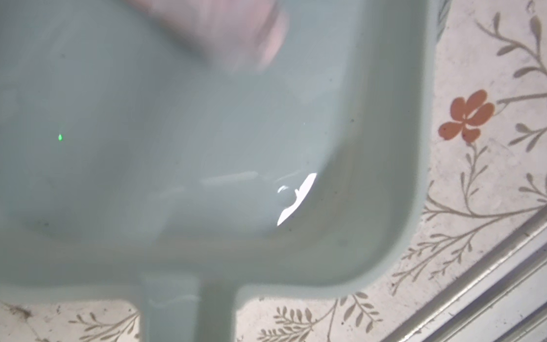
Q: Which object, the pale blue plastic dustpan at pixel (143, 147) or the surface at (507, 299), has more distance to the camera?
A: The surface at (507, 299)
Q: Which object, the surface at (339, 66) or the surface at (73, 31), has more distance to the camera?
A: The surface at (339, 66)
Q: Which object, the surface at (411, 336) or the surface at (203, 97), has more distance to the camera?
A: The surface at (411, 336)
Q: What depth does the camera see the surface at (319, 28) at (centimeters)?
A: Roughly 11.0 cm
Q: I'd like the distance from the camera to the surface at (215, 120). Give it in centimeters.
A: Roughly 9.9 cm
Q: Estimate the real-world distance between the surface at (507, 299) and the pale blue plastic dustpan at pixel (143, 147). Give it in centimeters.
A: Roughly 18.0 cm
